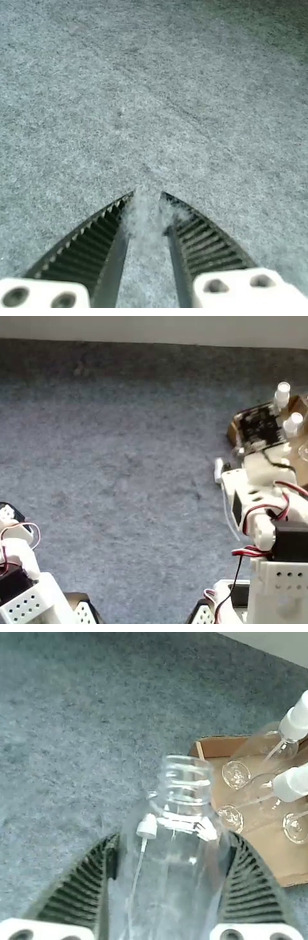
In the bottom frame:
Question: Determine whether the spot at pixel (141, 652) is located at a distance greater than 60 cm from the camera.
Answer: No

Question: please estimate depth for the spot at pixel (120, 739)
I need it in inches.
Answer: 12.8 in

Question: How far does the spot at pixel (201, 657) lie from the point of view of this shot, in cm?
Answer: 39.9 cm

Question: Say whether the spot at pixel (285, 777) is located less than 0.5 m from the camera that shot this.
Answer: Yes

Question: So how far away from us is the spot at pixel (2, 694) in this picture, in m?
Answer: 0.317 m

